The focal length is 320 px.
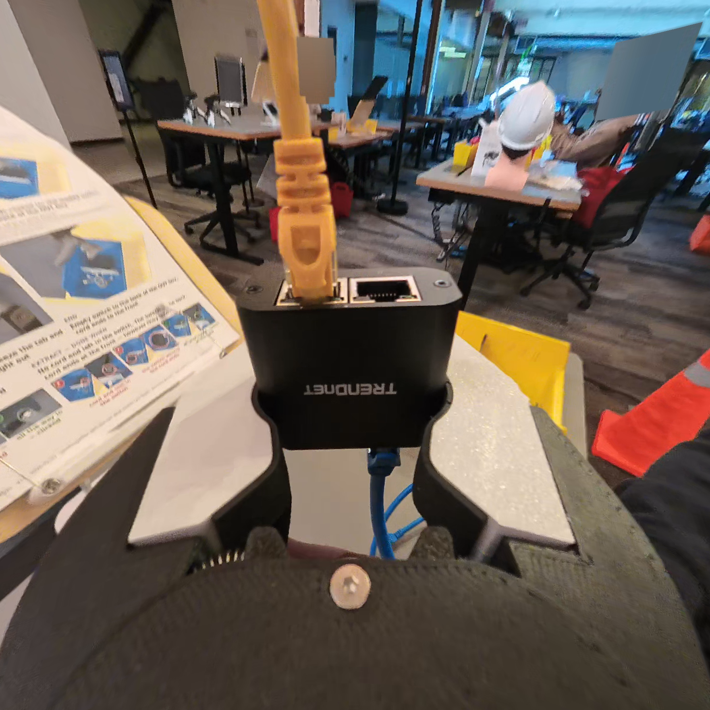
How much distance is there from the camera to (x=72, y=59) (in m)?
4.965

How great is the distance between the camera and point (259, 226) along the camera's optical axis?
3204mm

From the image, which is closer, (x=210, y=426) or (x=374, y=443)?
(x=210, y=426)

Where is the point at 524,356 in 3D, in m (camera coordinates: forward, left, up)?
(0.613, -0.320, -0.004)

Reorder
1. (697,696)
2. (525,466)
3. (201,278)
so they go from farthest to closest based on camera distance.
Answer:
1. (201,278)
2. (525,466)
3. (697,696)

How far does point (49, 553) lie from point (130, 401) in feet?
1.034

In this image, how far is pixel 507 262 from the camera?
275.3 cm

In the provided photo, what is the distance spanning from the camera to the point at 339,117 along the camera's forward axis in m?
3.109

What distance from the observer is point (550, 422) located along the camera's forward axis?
3.26 inches

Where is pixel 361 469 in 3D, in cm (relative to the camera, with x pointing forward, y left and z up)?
(47.9, -1.0, -17.1)

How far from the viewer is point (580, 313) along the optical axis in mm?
2275

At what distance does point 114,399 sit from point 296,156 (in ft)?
1.130

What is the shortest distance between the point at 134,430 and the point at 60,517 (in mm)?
228

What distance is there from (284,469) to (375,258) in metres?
2.849

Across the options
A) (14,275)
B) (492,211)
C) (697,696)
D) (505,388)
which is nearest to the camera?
(697,696)

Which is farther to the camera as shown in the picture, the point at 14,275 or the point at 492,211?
the point at 492,211

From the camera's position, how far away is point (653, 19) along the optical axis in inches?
189.24

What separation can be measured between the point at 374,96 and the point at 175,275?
3.651 m

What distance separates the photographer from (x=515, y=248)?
2.775 meters

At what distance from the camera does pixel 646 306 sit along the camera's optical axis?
7.901 feet

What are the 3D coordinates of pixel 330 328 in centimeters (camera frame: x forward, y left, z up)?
(7.9, 0.6, 0.6)

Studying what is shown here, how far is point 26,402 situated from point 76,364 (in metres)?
0.047
